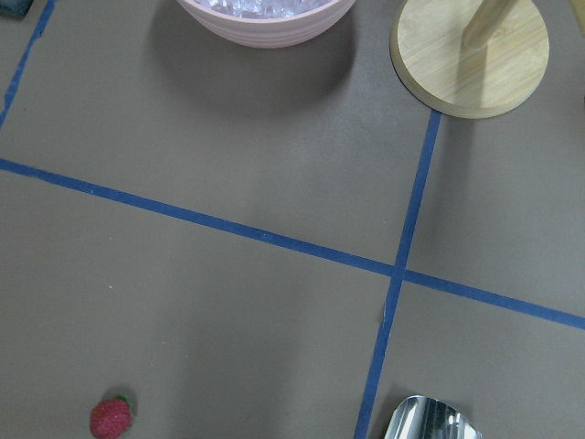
please estimate depth for pixel column 234, row 291
Report lengths in cm. No need to be exact. Just the number.
Answer: 37
distance from pixel column 5, row 373 to pixel column 553, row 116? Report lengths in cm. No need to be exact. Just the number.
Answer: 54
please estimate depth for pixel column 553, row 116
Report lengths in cm. No need to be exact. Just the number.
Answer: 40
What depth would a depth sensor at the camera report for pixel column 5, row 373? Report lengths in cm. No need to be exact. Just the number.
Answer: 36
Where along the depth axis is pixel column 278, row 395, counting from the camera? Report lengths in cm. No need to be exact. Just the number.
Answer: 35
How far off is pixel column 388, row 75 from whoever took this picture? Report lengths in cm. No need to be exact. Just the number.
Answer: 41
Tell me how far it is between pixel column 388, row 75 and pixel column 234, row 291. Report lengths in cm. No need to be exact. Just the number.
Answer: 25
I want to know how far pixel column 494, row 198 is from the camera. Report lengths in cm. No need to be exact. Just the number.
Answer: 39
